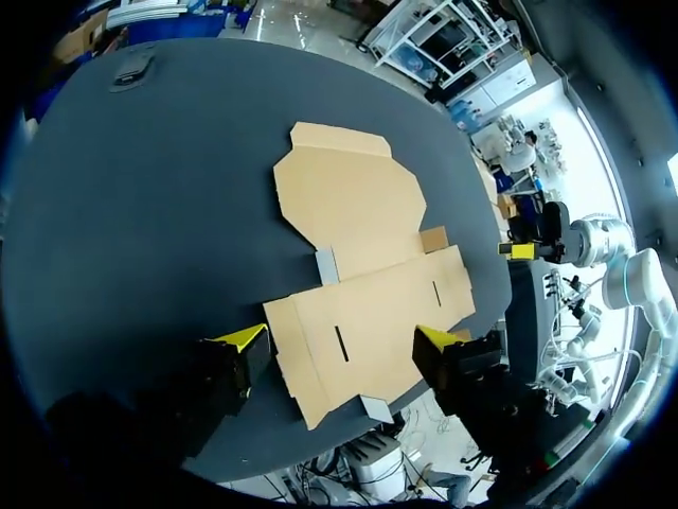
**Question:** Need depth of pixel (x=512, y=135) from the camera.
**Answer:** Around 113.5 inches.

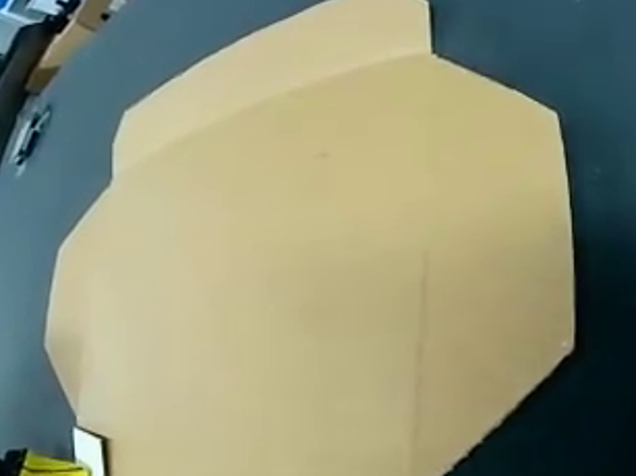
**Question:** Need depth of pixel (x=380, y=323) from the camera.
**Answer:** Around 4.4 inches.

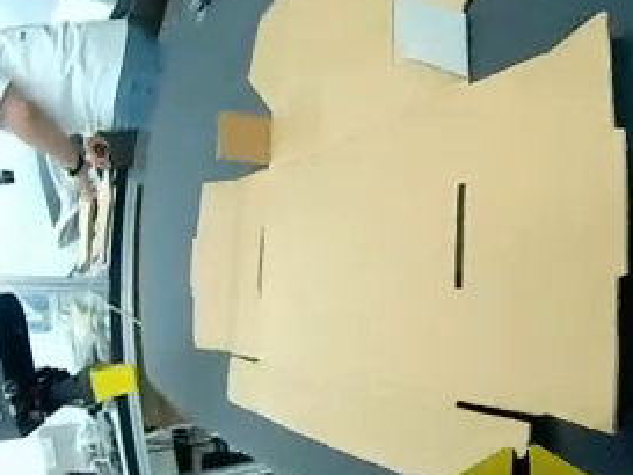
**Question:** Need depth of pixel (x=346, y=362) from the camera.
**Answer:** Around 10.1 inches.

